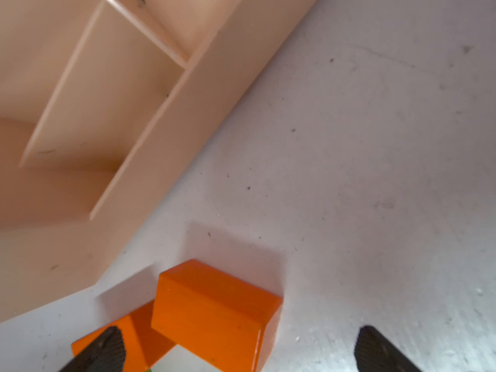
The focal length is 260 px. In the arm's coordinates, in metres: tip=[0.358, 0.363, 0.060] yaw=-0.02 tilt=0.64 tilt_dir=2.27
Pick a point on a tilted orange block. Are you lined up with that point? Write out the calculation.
Tilted orange block: at (216, 318)
Going straight down, the gripper lands at: (273, 306)
Offset right in the picture ≈ -0.024 m
Offset up in the picture ≈ -0.005 m
Picture right, in the arm's axes = (cos(yaw), sin(yaw)) = (cos(-0.02), sin(-0.02)) = (1.000, -0.020)
Picture up, in the arm's axes = (-sin(yaw), cos(yaw)) = (0.020, 1.000)
Move = offset right · picture right + offset up · picture up = -0.024 · (1.000, -0.020) + (-0.005) · (0.020, 1.000) = (-0.024, -0.005) m
Target = tip + move = (0.358, 0.363) + (-0.024, -0.005) = (0.334, 0.358) m
Length of the move = √((-0.024)² + (-0.005)²) = 0.025 m
Lined up (within 0.02 m)? 0.025 ≥ 0.02, so no
